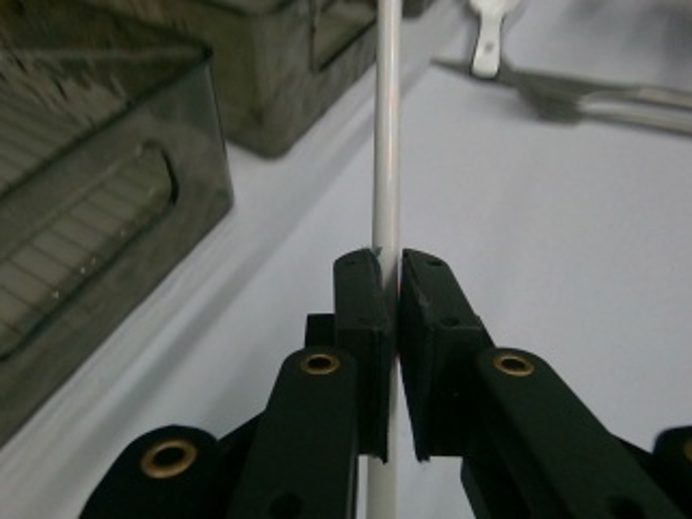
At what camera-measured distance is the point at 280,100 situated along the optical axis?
22.1cm

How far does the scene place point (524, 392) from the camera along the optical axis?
0.065 m

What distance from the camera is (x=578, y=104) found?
0.283 meters

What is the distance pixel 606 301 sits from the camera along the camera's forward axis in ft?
0.670

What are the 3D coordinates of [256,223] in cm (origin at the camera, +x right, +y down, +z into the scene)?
(-4.2, -1.7, 22.0)

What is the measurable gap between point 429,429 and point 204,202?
0.500 ft

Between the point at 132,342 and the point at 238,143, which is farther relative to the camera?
the point at 238,143

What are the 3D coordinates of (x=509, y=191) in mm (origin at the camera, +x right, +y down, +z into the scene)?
(84, -35, 240)

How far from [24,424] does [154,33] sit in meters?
0.149

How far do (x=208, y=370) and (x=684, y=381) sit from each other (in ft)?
0.611

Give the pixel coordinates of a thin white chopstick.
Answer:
(386, 130)

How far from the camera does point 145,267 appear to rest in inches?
7.26

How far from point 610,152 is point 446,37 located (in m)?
0.138

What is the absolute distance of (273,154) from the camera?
0.242 meters

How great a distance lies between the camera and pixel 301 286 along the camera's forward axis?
201 millimetres

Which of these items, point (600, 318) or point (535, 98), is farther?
point (535, 98)

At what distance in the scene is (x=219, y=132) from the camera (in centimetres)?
19.1

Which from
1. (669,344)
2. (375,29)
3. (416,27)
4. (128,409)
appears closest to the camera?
(128,409)
